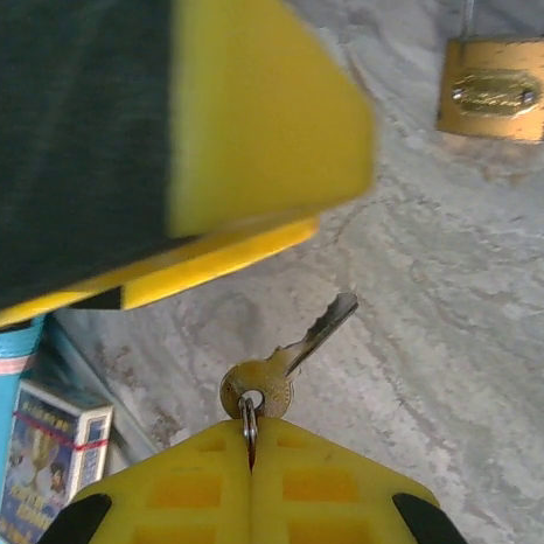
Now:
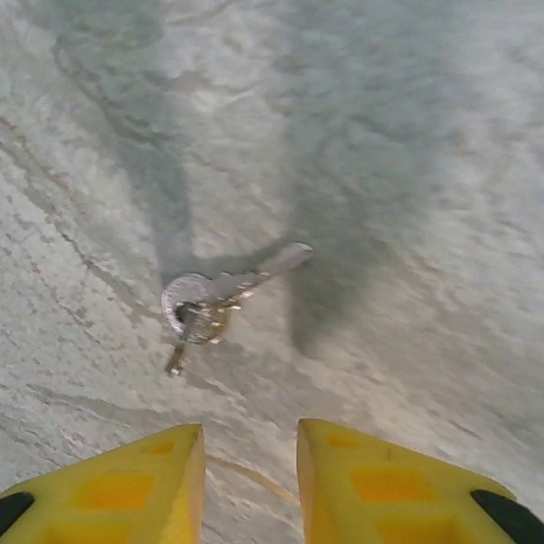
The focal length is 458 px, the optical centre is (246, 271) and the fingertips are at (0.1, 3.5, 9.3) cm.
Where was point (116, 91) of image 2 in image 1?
[447, 295]
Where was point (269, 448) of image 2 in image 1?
out of view
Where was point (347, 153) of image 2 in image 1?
out of view
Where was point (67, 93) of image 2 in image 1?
[412, 292]
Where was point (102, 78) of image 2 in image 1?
[439, 287]
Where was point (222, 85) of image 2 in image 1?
[527, 303]
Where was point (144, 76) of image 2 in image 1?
[469, 290]
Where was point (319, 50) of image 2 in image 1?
out of view
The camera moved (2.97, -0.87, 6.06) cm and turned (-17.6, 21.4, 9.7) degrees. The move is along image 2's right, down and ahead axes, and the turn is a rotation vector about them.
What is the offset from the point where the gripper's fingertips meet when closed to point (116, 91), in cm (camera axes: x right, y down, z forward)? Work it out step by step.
Same point in image 1: (447, 295)
Lens distortion: small
Corrected for the turn = (447, 295) rotated by (17.6, -21.4, -9.7) degrees = (257, 136)
Parallax in x = 257 − 116 = 141 px
Pixels from centre = 257 − 246 = 11 px
Depth = (focal length × move right − pixels from centre × move ahead) ÷ parallax = (458 × 2.97 − 11 × 6.06) ÷ 141 = (1360.26 − 66.66) ÷ 141 = 1293.6 ÷ 141 = 9.2 cm
Right of the camera = (x − centre x) × depth ÷ focal length = (116 − 246) × 9.2 ÷ 458 = -2.6 cm
Down from the camera = (y − centre y) × depth ÷ focal length = (91 − 271) × 9.2 ÷ 458 = -3.6 cm
From the fingertips = (right, down, depth) − fingertips = (-2.6, -3.6, 9.2) − (0.1, 3.5, 9.3) = (-2.7, -7.1, -0.1) cm
If I closed now, would that point be between the fingertips? no
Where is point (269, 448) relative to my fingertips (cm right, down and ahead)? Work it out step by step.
Same point in image 1: out of view, so can't triangulate
Estimated depth ≈ 10.6 cm
Right of the camera = (x − centre x) × depth ÷ focal length = (269 − 246) × 10.6 ÷ 458 = 0.5 cm
Down from the camera = (y − centre y) × depth ÷ focal length = (448 − 271) × 10.6 ÷ 458 = 4.1 cm
From the fingertips = (right, down, depth) − fingertips = (0.5, 4.1, 10.6) − (0.1, 3.5, 9.3) = (0.4, 0.6, 1.3) cm
If I closed now, would that point be between the fingertips? maybe
